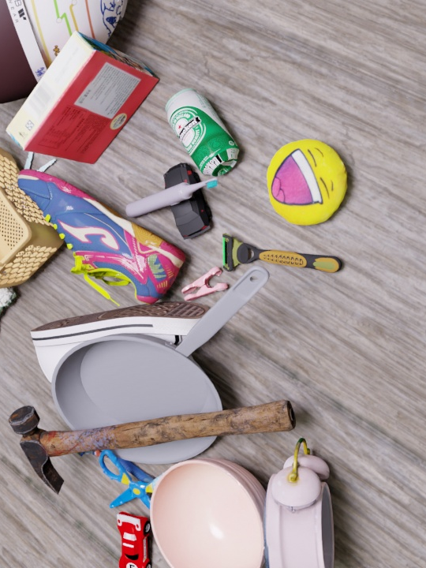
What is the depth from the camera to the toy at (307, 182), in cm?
79.5
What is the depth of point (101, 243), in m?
0.83
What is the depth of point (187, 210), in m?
0.85
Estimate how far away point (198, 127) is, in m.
0.82
